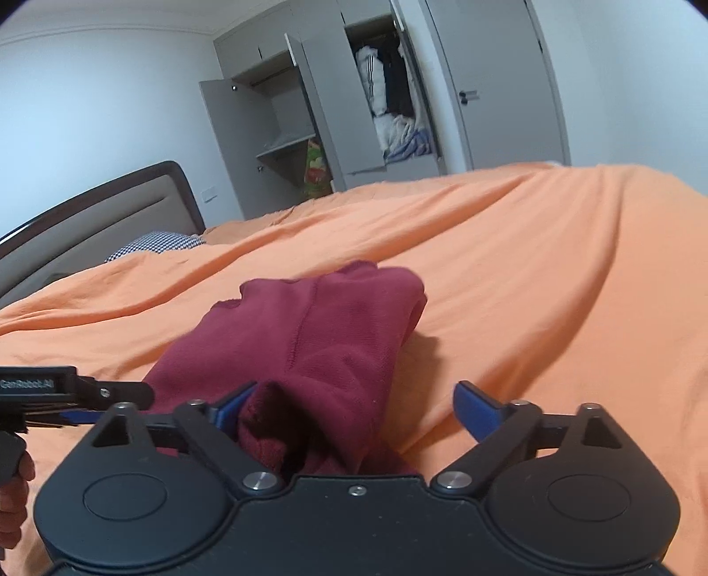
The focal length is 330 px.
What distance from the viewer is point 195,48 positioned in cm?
211.4

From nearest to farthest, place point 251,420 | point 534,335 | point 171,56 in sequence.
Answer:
point 251,420
point 534,335
point 171,56

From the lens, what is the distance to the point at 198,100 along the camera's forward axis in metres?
2.25

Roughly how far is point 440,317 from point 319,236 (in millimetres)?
385

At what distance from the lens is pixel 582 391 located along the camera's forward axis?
0.610 feet

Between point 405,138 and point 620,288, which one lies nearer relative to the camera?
point 620,288

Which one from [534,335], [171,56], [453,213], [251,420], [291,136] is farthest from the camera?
[291,136]

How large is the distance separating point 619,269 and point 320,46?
297.1cm

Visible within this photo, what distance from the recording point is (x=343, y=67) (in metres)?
2.28

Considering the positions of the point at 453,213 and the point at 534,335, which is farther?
the point at 453,213

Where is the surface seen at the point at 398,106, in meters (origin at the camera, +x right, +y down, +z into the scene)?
(0.323, -1.690, 2.448)

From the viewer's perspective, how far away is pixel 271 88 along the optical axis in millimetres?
3047

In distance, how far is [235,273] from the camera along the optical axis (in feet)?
1.88

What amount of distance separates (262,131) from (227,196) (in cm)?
96.8

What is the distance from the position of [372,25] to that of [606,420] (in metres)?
3.16

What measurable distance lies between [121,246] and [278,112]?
2.56m

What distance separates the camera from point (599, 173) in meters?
0.51

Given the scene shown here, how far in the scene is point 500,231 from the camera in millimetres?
445

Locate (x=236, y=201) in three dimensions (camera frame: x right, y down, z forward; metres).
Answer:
(-1.112, -0.936, 2.744)

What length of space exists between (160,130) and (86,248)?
48.57 inches

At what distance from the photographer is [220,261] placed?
630 millimetres

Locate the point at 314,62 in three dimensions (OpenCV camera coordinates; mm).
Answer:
(-393, -2096, 2297)

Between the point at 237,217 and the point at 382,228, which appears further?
the point at 237,217
